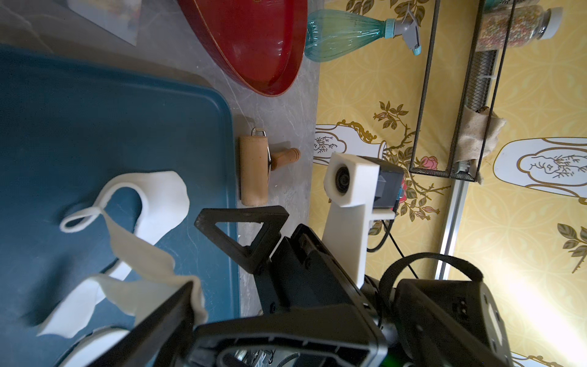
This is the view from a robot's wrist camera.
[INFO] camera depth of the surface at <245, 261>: 19.2 cm
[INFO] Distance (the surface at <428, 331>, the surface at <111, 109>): 22.4 cm
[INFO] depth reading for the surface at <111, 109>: 15.1 cm
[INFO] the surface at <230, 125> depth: 25.9 cm
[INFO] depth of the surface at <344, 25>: 42.0 cm
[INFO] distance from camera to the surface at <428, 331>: 7.5 cm
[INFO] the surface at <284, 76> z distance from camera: 37.2 cm
